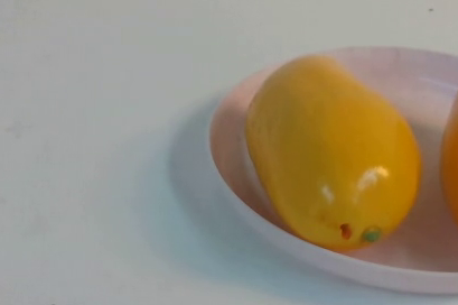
<question>Width of the fruit please. [inches] Tell me briefly.</question>
<answer>Maybe 2.5 inches.</answer>
<question>What's the range from the camera to the pink plate? [inches] Tell me briefly.</question>
<answer>The camera is 10.7 inches from the pink plate.</answer>
<question>Looking at this photo, what's the depth of the fruit? [inches] Tell me briefly.</question>
<answer>It's 10.8 inches away.</answer>
